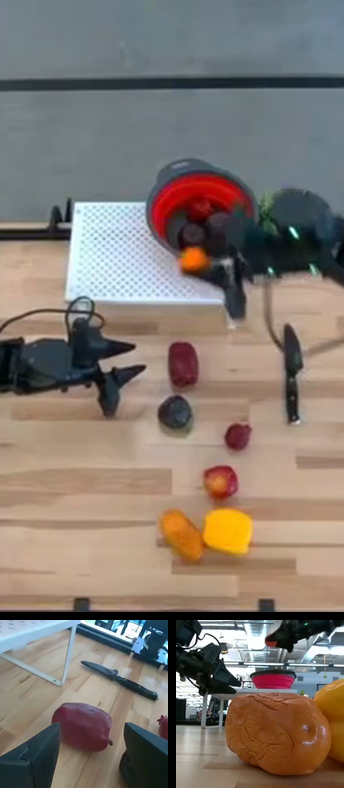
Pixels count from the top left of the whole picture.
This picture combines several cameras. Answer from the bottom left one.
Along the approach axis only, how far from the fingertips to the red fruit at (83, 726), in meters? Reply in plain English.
For the fingertips to be even with the red fruit at (83, 726), the arm must advance 0.081 meters.
